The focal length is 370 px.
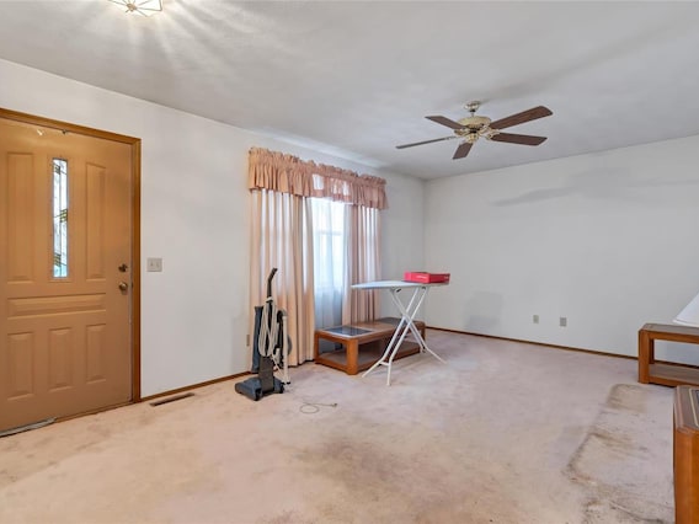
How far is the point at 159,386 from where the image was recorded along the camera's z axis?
2.95 m

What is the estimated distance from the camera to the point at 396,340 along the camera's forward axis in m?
4.70

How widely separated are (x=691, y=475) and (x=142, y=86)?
365cm

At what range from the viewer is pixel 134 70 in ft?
7.87

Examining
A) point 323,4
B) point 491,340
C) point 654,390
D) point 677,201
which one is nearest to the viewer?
point 323,4

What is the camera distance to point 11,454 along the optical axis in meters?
2.04

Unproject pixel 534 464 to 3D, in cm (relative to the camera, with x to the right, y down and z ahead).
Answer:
(103, 113, 211)

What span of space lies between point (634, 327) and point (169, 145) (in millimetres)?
5205

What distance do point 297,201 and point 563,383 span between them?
3128 millimetres

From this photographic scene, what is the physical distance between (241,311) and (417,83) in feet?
8.17

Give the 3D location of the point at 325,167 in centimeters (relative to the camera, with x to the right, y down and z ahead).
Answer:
(-29, -108, 422)

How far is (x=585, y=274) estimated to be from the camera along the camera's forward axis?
464cm

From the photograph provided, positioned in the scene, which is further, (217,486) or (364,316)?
(364,316)

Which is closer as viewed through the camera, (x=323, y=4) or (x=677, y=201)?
(x=323, y=4)

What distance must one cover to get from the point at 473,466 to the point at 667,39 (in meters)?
2.67

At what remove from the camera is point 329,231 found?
4.41 metres

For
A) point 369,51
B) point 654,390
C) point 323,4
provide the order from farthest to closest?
point 654,390, point 369,51, point 323,4

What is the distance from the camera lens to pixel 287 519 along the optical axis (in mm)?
1608

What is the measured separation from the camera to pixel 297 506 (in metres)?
1.70

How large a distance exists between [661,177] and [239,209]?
4516mm

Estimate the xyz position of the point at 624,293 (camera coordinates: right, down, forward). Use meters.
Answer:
(3.15, 0.36, 4.39)

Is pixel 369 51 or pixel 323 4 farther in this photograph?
pixel 369 51

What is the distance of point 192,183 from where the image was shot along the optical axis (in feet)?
10.4
